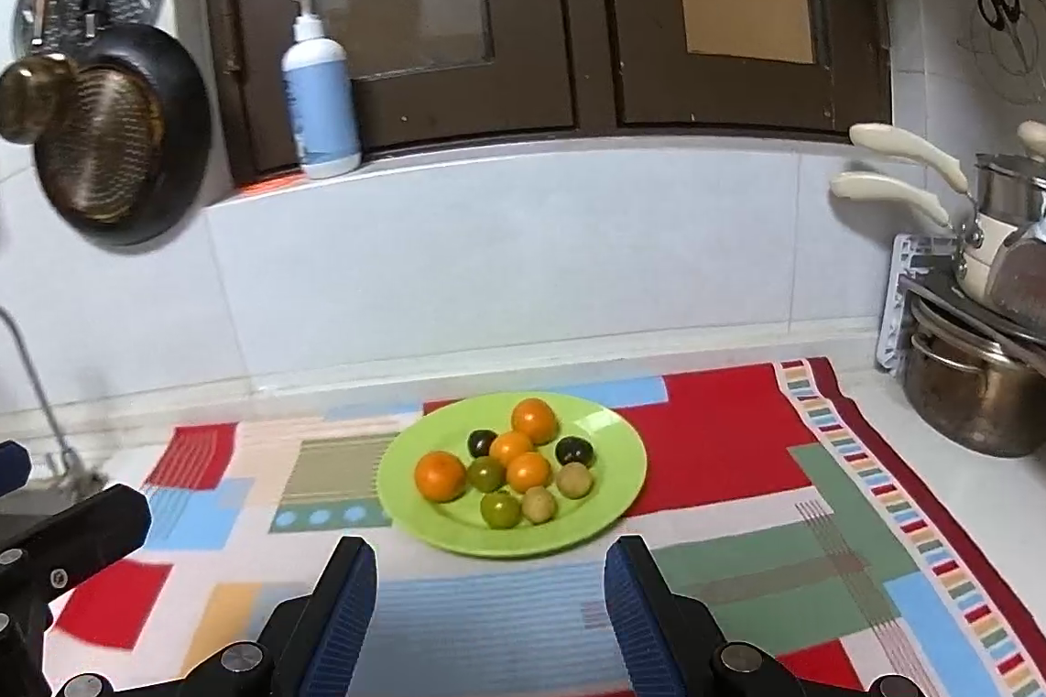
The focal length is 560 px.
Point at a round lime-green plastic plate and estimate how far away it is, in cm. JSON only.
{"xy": [453, 526], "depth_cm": 40.6}
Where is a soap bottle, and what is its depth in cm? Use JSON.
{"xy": [316, 70], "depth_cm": 42.4}
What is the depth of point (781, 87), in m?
0.48
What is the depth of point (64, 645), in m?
0.31
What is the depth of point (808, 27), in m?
0.46
